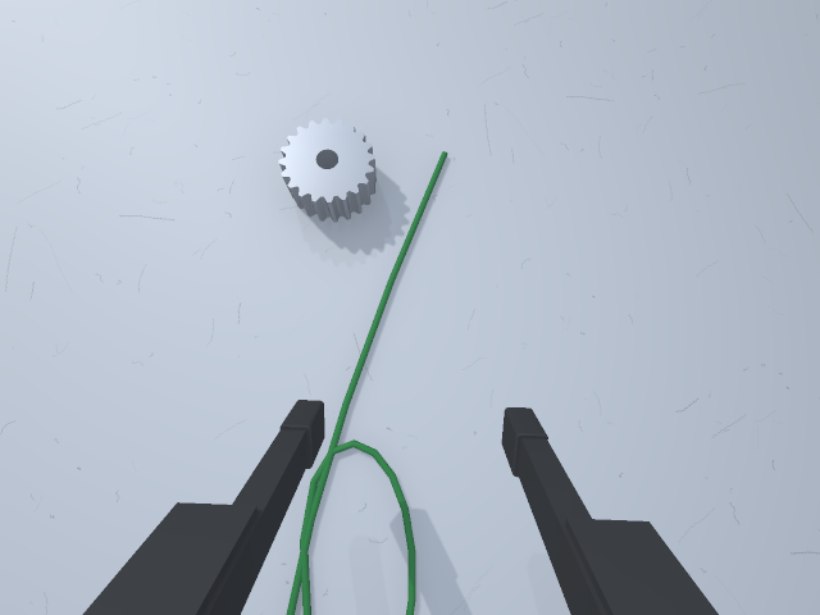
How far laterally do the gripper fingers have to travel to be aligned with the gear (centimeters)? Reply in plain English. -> Close to 3.9 cm to the left.
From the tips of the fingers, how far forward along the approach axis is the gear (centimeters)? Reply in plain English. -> 6.7 cm in the pointing direction.
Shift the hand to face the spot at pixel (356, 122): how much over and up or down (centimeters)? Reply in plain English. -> Translate 3.4 cm to the left and 12.3 cm up.
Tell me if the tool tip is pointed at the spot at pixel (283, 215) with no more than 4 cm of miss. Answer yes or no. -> no
